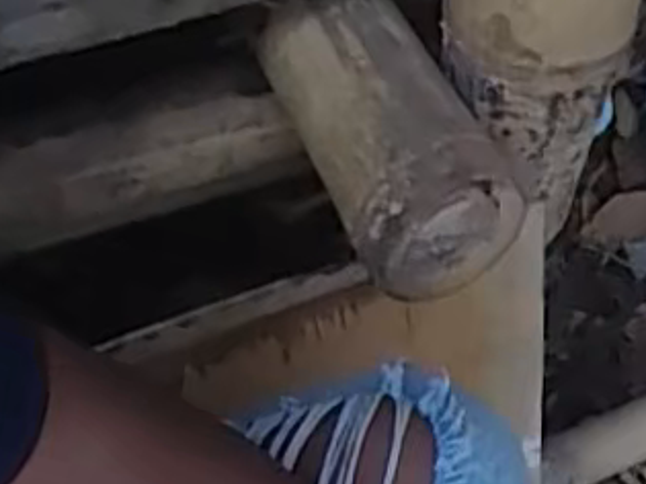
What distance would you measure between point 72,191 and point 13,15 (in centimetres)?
12.0

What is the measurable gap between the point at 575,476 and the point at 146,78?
45.1 centimetres

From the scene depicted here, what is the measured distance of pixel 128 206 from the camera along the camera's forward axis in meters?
0.62

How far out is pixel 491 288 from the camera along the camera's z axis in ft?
2.07

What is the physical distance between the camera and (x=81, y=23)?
1.691 ft

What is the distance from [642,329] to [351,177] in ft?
2.05

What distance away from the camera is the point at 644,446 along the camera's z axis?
87.4cm

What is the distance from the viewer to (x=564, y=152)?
0.59 metres

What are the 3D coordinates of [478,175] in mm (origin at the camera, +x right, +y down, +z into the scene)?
(65, -28, 505)

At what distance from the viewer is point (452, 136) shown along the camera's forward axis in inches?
20.33

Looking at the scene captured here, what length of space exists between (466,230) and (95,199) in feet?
0.61

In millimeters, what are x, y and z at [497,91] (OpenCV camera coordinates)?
(80, -69, 551)

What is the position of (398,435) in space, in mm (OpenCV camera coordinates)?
(27, 69, 428)

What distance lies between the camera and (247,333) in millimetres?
606

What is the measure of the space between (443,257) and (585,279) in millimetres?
591

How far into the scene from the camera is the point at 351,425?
43.7 cm

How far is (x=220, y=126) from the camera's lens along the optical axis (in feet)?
2.04

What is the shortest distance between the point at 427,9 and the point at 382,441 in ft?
0.76
